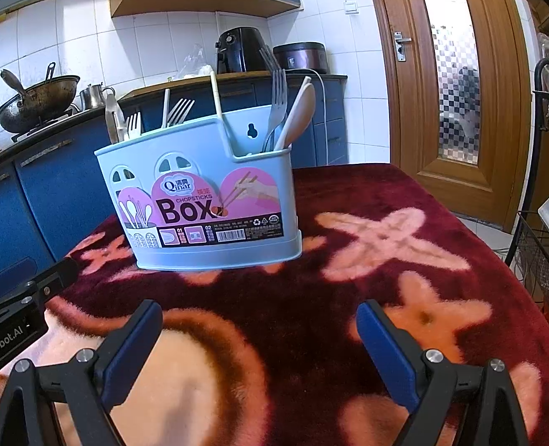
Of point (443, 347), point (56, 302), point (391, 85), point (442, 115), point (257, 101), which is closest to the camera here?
point (443, 347)

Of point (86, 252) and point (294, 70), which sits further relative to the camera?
point (294, 70)

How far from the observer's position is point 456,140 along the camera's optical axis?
1.10 metres

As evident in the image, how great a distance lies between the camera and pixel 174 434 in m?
0.09

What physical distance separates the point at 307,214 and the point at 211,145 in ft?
0.53

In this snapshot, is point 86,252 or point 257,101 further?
point 257,101

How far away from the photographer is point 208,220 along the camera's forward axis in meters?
0.22

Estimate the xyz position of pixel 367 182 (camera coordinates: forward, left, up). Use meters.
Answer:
(0.387, -0.149, 0.064)

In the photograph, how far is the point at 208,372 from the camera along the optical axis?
0.437 feet

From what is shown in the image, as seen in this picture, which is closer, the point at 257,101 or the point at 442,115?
the point at 257,101

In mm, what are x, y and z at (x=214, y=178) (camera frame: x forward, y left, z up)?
(203, 49, 37)

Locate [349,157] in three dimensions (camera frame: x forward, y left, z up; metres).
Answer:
(1.595, -0.491, 0.427)

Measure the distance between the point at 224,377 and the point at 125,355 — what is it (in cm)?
8.0

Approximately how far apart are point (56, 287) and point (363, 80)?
1.61 meters

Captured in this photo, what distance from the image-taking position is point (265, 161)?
0.651 ft

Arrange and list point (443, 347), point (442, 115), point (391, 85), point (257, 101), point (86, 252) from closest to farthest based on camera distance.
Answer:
point (443, 347) < point (86, 252) < point (257, 101) < point (442, 115) < point (391, 85)

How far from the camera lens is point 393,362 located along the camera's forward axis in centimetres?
7.5

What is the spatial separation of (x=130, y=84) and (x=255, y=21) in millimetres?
987

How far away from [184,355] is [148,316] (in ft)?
0.23

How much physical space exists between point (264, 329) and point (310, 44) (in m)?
1.46

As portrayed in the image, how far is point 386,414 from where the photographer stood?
9.5 centimetres

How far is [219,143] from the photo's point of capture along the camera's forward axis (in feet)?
0.62

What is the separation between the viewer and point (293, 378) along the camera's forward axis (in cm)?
12.6
